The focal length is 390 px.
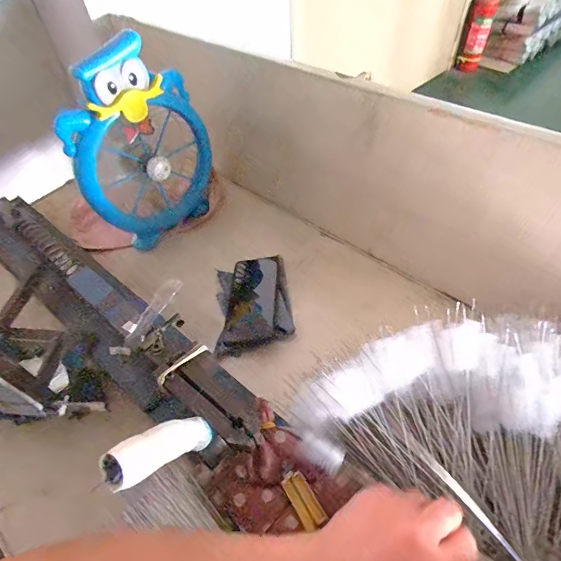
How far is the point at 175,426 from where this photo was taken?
0.939 ft

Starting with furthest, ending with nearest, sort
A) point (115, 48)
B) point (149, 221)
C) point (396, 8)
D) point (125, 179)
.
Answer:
point (396, 8), point (149, 221), point (125, 179), point (115, 48)

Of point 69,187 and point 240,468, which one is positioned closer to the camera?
point 240,468

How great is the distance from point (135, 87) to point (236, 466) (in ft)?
1.69

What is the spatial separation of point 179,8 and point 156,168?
75.9 cm

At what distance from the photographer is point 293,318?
1.881ft

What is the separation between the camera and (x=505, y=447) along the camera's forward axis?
1.266 feet

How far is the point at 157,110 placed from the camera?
607 mm

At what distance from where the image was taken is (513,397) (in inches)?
14.58

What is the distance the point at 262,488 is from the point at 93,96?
20.50 inches

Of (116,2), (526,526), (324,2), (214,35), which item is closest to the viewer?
(526,526)

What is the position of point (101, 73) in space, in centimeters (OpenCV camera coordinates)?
(-23.5, -27.3, 51.1)

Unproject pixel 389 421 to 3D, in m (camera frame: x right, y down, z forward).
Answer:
(0.110, 0.143, 0.393)

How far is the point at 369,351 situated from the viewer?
39.9 cm

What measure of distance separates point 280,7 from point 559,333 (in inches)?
59.95

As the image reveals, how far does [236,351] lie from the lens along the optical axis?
0.55 metres

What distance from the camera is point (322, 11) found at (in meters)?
1.55

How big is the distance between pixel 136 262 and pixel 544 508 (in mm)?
675

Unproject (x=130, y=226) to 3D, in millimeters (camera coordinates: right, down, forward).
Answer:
(-266, -97, 690)

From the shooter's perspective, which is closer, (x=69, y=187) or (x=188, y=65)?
(x=188, y=65)

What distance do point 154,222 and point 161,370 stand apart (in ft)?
1.32

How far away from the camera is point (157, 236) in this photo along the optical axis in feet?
2.38

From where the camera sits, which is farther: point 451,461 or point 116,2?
point 116,2
